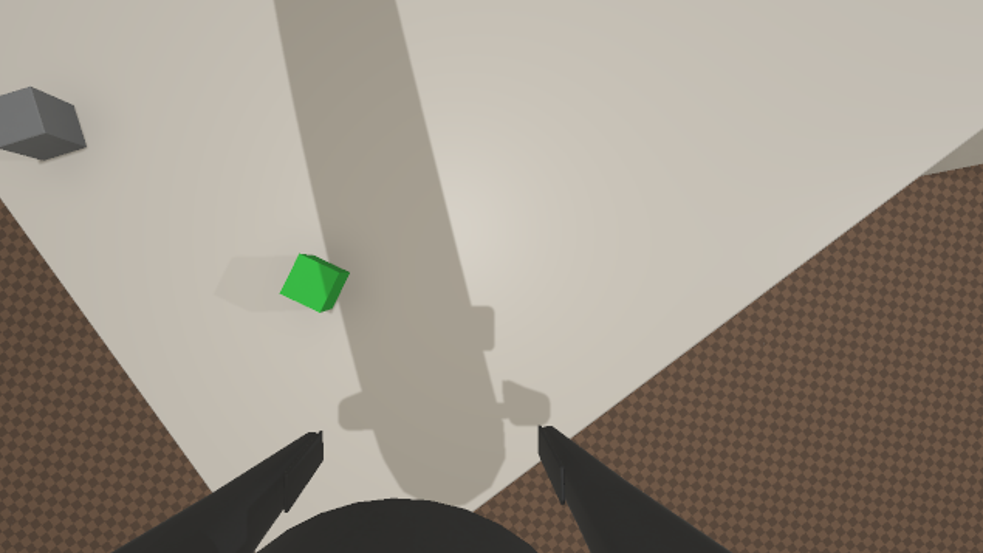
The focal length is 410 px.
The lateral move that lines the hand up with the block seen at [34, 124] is 272 millimetres to the left.
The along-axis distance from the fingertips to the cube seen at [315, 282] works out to 122 millimetres.
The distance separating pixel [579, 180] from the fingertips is 231 millimetres.
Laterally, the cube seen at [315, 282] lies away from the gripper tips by 86 millimetres to the left.
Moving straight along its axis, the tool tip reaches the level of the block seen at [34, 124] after 118 millimetres.
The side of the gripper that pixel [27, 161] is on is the left.
